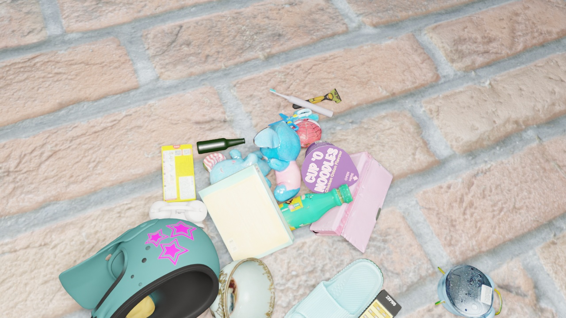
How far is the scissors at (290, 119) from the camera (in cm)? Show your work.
Opposite edges: (268, 125), (317, 115)
Actual size across the line of sight ≈ 13.1 cm
Apparent size = √((317 − 268)² + (125 − 115)²) = 50 px
Focal length ≈ 410 px
Distance = focal length × actual size ÷ apparent size = 410 × 13.1 ÷ 50 = 107.4 cm
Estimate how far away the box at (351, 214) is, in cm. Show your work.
Opposite edges: (366, 151), (333, 235)
Actual size across the line of sight ≈ 22.4 cm
Apparent size = √((366 − 333)² + (235 − 151)²) = 90 px
Distance = focal length × actual size ÷ apparent size = 410 × 22.4 ÷ 90 = 102.0 cm
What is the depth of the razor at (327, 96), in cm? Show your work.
Opposite edges: (294, 108), (337, 92)
Actual size across the line of sight ≈ 13.2 cm
Apparent size = √((337 − 294)² + (108 − 92)²) = 46 px
Distance = focal length × actual size ÷ apparent size = 410 × 13.2 ÷ 46 = 117.7 cm
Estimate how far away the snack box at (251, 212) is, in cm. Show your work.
Opposite edges: (227, 177), (266, 255)
Actual size across the line of sight ≈ 19.5 cm
Apparent size = √((266 − 227)² + (255 − 177)²) = 87 px
Distance = focal length × actual size ÷ apparent size = 410 × 19.5 ÷ 87 = 91.9 cm
